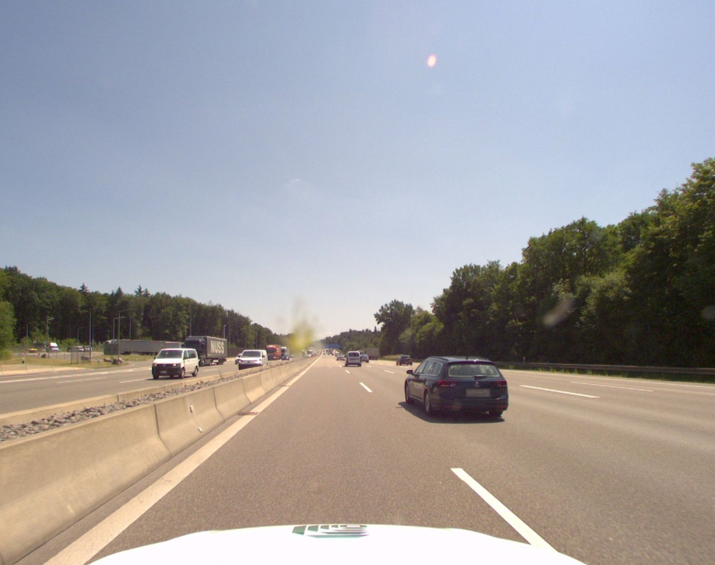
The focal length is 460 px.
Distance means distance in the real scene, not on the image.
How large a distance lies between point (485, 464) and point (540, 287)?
5286cm

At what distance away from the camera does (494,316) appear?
68.6m

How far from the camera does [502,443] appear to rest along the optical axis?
755 centimetres

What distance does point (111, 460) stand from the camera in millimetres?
4824

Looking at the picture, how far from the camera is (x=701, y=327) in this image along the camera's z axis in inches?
1335

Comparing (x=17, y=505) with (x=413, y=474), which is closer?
(x=17, y=505)

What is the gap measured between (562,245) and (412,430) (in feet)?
157

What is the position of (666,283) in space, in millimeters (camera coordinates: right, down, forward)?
(22856, 356, 36580)

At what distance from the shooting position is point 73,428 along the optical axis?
13.8 feet

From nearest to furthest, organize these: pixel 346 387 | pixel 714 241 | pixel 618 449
pixel 618 449 → pixel 346 387 → pixel 714 241

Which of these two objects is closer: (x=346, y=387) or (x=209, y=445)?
(x=209, y=445)

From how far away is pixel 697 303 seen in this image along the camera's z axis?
1276 inches

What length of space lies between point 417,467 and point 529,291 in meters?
54.9

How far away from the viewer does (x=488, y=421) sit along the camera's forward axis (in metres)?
10.1

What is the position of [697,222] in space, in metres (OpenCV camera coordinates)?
(20.74, -3.33, 30.84)

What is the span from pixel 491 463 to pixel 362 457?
1799 mm

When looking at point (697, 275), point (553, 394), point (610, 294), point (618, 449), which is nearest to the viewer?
point (618, 449)

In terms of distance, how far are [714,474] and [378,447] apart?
14.2 feet

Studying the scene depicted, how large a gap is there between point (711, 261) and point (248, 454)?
3415 cm

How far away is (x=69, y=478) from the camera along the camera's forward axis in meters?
3.99

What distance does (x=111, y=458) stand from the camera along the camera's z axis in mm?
4823

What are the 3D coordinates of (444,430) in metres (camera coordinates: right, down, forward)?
(1.69, 2.92, 8.93)

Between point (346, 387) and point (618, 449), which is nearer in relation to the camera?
point (618, 449)
